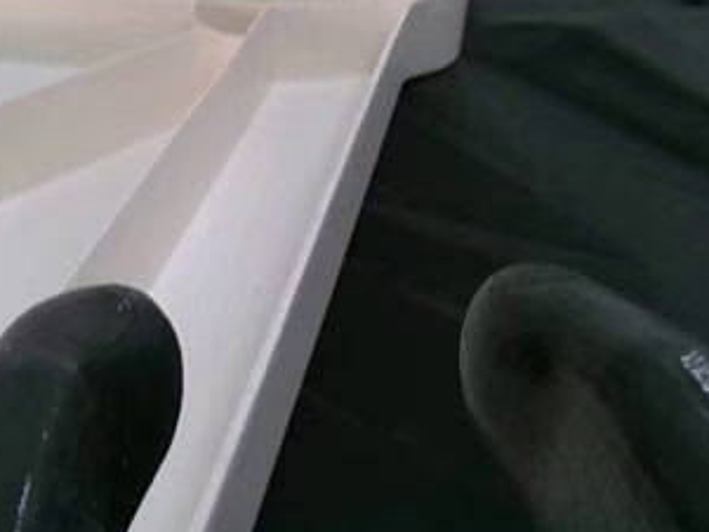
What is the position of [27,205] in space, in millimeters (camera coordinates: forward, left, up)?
(292, 102, 19)

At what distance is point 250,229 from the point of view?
27.2cm

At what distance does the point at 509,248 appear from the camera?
30.0 centimetres

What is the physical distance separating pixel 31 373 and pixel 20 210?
0.765ft

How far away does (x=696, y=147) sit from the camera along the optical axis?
1.175 feet

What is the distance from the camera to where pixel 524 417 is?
0.300 feet

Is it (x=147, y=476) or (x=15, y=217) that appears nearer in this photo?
(x=147, y=476)

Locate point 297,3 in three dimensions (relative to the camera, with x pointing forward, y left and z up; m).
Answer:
(0.352, 0.021, 0.096)

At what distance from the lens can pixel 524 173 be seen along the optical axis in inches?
13.45

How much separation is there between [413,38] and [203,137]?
0.109 m

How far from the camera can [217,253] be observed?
0.865 ft

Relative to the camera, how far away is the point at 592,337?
0.269 feet

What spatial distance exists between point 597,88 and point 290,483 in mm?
253

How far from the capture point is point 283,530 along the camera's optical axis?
194 mm

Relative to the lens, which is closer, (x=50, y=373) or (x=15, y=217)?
(x=50, y=373)

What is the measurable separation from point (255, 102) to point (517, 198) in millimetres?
95

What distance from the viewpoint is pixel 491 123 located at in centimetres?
37.5

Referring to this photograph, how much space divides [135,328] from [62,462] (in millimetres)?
23

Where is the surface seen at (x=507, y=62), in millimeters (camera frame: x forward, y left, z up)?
(421, -64, 87)

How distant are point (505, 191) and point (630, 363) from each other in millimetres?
258
